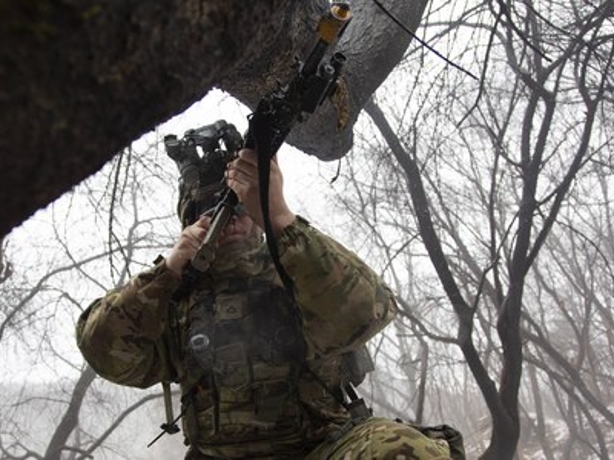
The camera is separated from the helmet near column 203, row 167 by 173 cm.
The depth of the point at column 260, row 354 is 163 cm.
The point at column 326, row 381 lies at roughly 163 cm from the camera.
The camera is separated from the point at column 11, row 69 by 66 cm.
Measured point to point, the point at column 326, row 381 and the helmet near column 203, row 167 are 58 cm apart.
